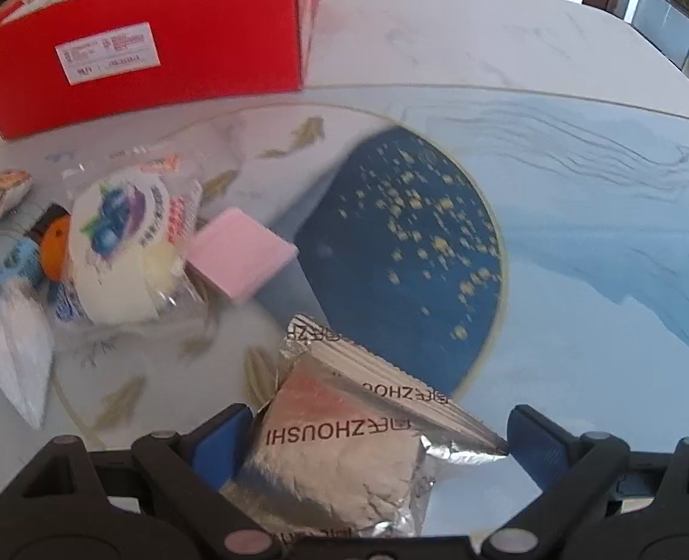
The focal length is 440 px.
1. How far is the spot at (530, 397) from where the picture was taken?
The distance from the camera to the spot at (530, 397) is 17.2 cm.
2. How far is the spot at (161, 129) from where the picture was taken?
The distance from the camera to the spot at (161, 129) is 29.1 cm.
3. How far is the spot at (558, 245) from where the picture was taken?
The distance from the camera to the spot at (558, 245) is 21.9 cm.
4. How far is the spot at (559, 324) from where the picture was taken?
The distance from the camera to the spot at (559, 324) is 19.2 cm.
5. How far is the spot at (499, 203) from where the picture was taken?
The distance from the camera to the spot at (499, 203) is 23.7 cm.
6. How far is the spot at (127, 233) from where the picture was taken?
The distance from the camera to the spot at (127, 233) is 17.3 cm.
